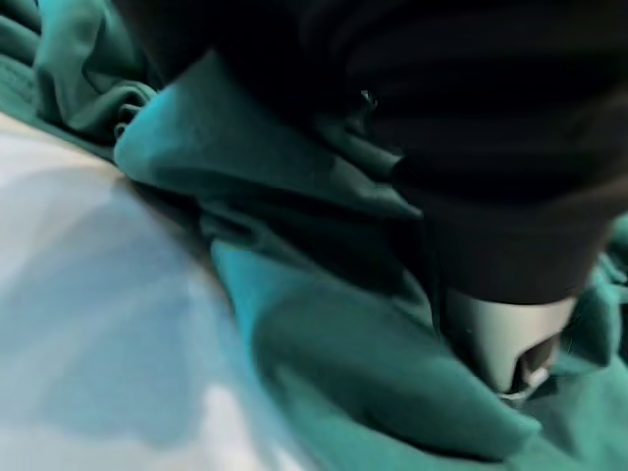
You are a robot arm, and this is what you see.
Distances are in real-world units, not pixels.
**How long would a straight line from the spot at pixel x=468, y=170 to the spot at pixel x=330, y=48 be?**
About 3.9 cm.

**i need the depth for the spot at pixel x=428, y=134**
Somewhere near 6.5 cm.

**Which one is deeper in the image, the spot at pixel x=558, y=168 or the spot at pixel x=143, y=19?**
It's the spot at pixel x=143, y=19.

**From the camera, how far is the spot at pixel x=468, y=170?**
Roughly 6.7 cm.

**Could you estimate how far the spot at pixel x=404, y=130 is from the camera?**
That's 6.7 cm.

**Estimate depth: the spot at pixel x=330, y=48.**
It's about 6.5 cm away.

